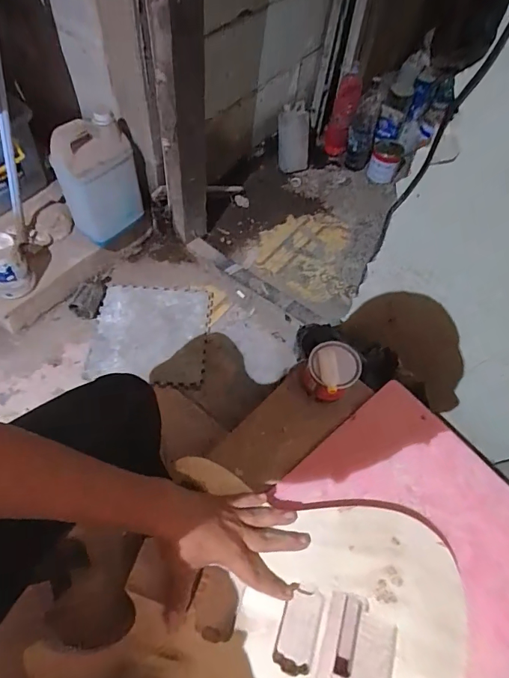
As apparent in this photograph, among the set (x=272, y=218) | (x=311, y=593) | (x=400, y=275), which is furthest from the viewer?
(x=272, y=218)

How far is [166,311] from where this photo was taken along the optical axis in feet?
3.849

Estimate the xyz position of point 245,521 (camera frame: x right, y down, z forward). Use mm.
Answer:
(-11, 210, 482)

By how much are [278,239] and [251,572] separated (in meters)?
1.068

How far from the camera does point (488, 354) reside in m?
0.819

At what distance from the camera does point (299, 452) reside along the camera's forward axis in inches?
23.25

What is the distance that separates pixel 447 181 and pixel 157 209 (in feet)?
2.613

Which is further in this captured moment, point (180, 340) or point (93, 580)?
point (180, 340)

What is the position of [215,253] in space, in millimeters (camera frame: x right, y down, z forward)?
(-120, -263, 1284)

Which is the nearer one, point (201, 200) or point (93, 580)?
point (93, 580)

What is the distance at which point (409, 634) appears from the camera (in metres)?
0.452

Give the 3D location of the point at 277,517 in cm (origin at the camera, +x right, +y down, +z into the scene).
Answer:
(2.7, 21.4, 50.1)

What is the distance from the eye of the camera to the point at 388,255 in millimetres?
799

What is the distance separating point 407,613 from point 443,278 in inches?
21.65

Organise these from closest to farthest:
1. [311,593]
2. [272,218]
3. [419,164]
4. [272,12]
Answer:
1. [311,593]
2. [419,164]
3. [272,12]
4. [272,218]

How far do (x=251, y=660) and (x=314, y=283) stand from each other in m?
1.002

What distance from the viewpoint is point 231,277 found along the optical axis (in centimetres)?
123.7

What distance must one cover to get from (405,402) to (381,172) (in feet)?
3.583

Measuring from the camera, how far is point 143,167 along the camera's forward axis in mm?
1011

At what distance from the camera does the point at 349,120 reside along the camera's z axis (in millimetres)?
1453

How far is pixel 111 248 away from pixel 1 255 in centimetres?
29.6

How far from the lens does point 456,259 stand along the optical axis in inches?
29.16
